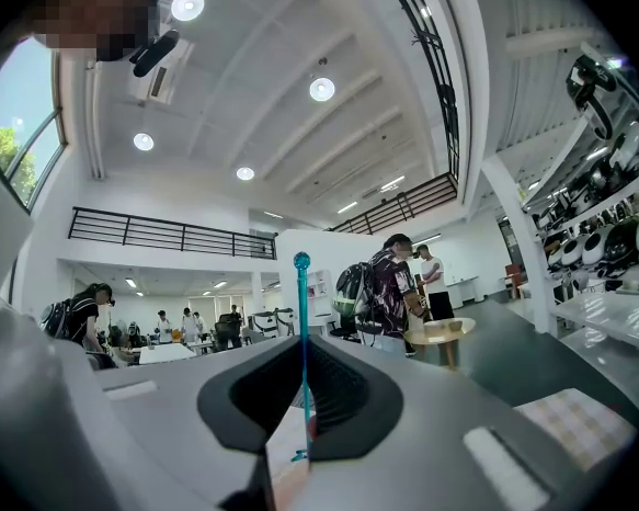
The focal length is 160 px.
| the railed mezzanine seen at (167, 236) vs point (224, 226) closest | the railed mezzanine seen at (167, 236) |
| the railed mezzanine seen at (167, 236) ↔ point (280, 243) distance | 3.42 m |
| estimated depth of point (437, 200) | 4.11 m |
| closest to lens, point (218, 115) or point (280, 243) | point (218, 115) |
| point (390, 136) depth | 5.06 m |
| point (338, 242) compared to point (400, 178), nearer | point (338, 242) |
